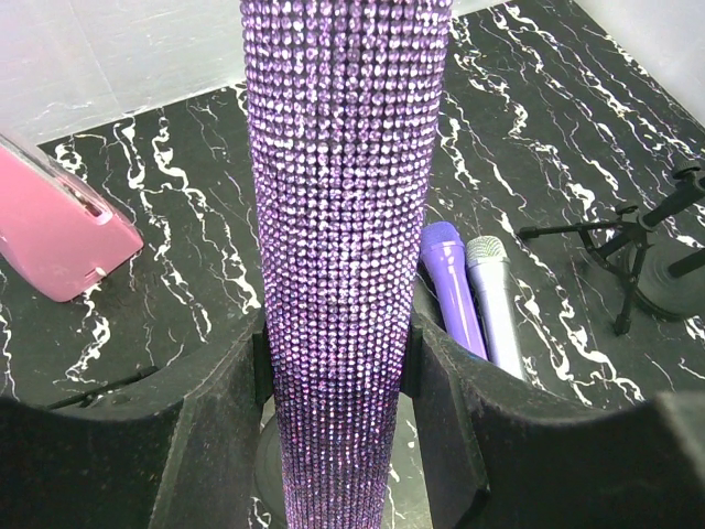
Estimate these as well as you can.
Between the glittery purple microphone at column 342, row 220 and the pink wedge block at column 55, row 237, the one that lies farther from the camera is the pink wedge block.
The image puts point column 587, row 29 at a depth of 70.8 cm.
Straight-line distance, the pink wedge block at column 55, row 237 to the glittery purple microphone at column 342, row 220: 39.8 cm.
